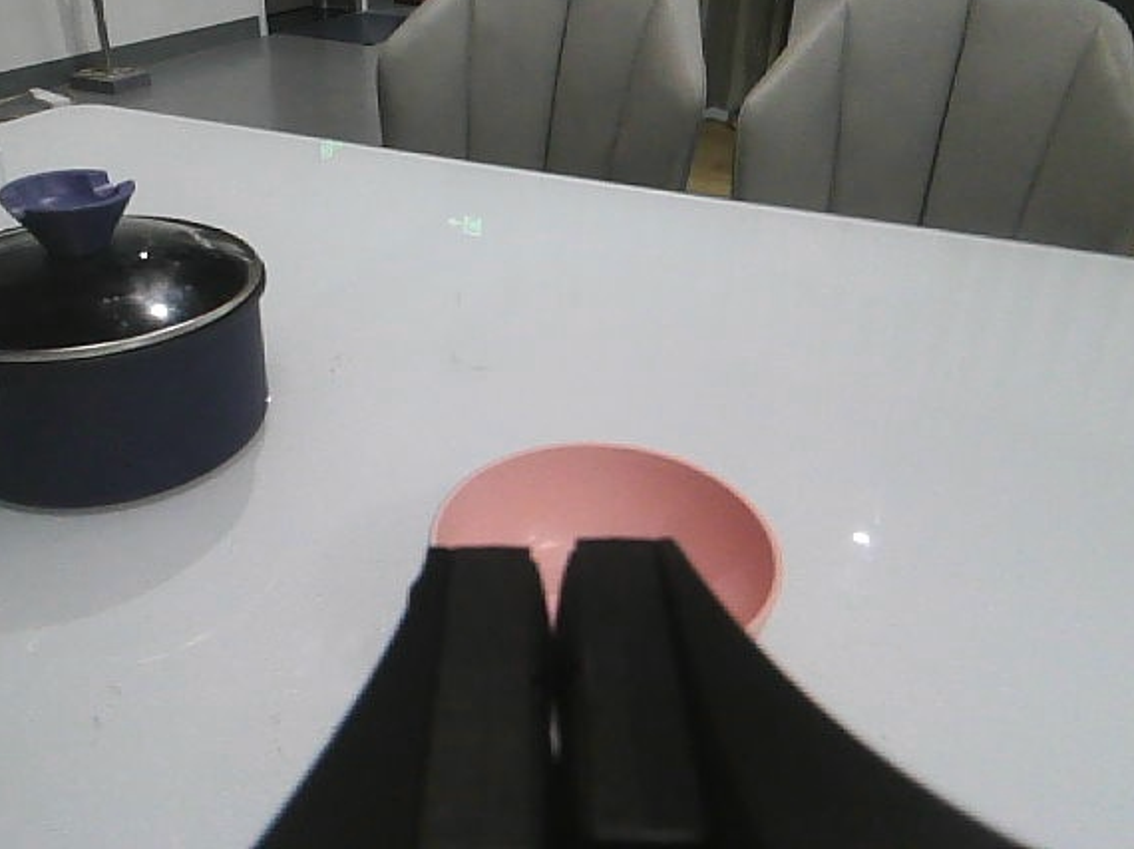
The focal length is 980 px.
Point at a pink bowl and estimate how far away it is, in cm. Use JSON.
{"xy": [542, 500], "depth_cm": 42.9}
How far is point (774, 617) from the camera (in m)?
0.425
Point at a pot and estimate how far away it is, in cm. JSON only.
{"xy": [86, 340], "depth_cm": 43.7}
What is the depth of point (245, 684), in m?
0.382
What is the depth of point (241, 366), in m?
0.495
